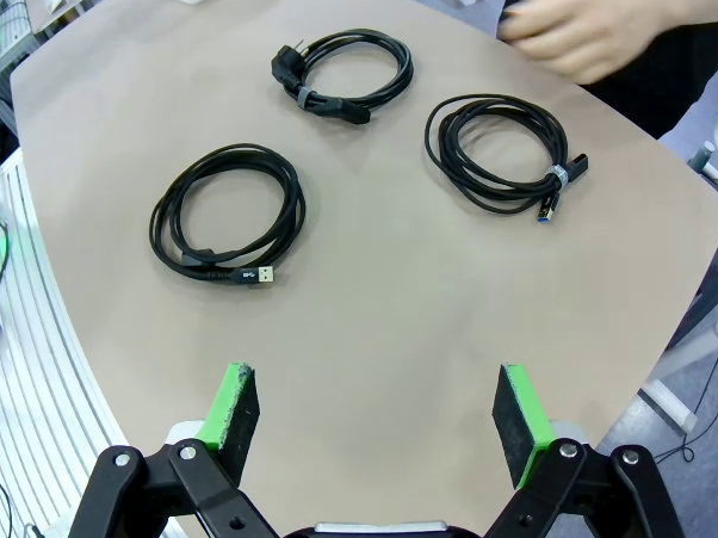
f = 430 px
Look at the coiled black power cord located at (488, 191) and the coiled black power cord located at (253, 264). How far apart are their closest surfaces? 123 mm
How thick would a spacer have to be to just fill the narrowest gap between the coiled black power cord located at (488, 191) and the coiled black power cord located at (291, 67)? 50 mm
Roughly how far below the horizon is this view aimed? 64°
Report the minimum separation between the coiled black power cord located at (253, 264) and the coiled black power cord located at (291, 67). 58 mm
